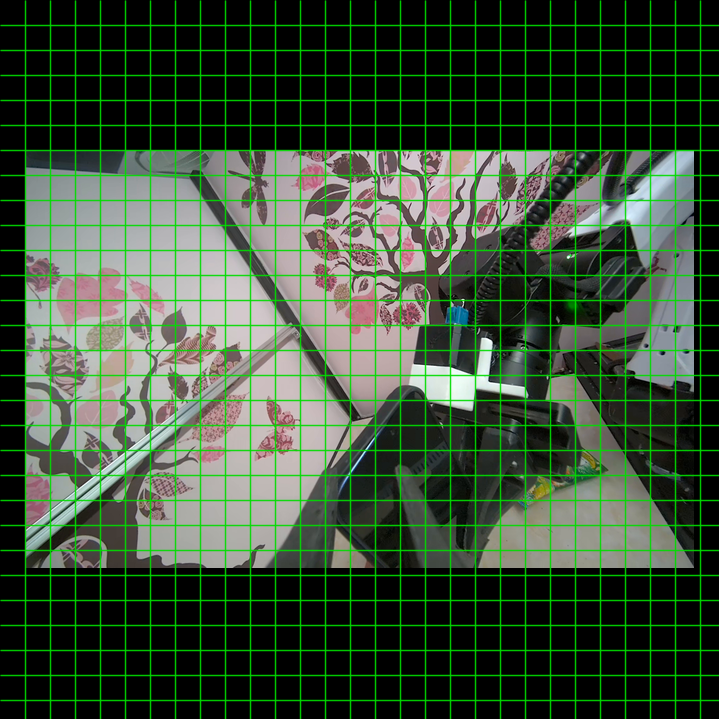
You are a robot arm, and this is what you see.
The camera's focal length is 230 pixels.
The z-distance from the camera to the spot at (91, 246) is 50 centimetres.
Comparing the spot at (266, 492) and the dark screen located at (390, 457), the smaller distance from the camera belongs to the dark screen located at (390, 457).
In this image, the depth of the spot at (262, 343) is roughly 77 centimetres.
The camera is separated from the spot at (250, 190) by 72 centimetres.
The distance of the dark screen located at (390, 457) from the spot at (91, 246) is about 75 centimetres.
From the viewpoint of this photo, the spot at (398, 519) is 9 centimetres away.
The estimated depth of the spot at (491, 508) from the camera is 17 centimetres.
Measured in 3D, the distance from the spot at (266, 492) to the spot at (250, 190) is 83 centimetres.
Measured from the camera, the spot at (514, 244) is 13 centimetres away.
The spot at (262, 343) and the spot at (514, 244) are 77 centimetres apart.
